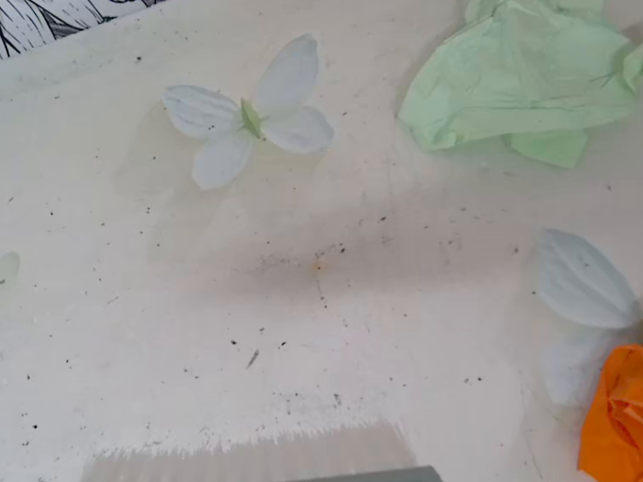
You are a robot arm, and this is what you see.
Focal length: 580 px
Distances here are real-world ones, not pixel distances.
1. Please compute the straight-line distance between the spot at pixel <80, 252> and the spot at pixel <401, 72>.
Around 22.0 cm, point to point.
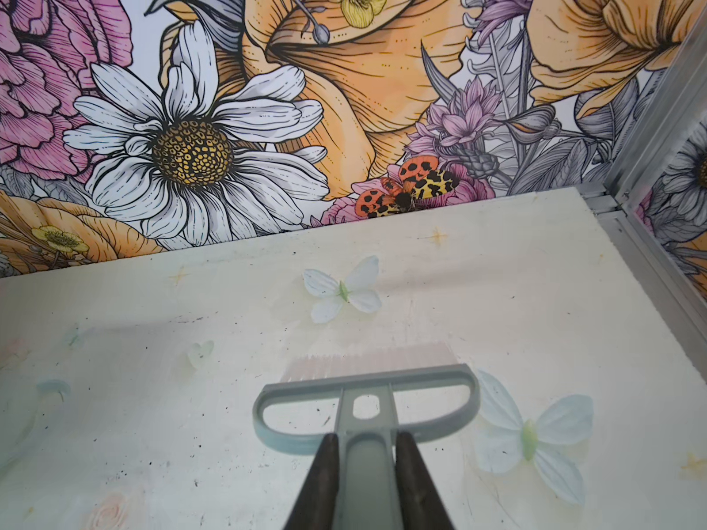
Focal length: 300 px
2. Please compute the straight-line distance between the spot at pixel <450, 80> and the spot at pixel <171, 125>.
Around 31.4 cm, point to point.
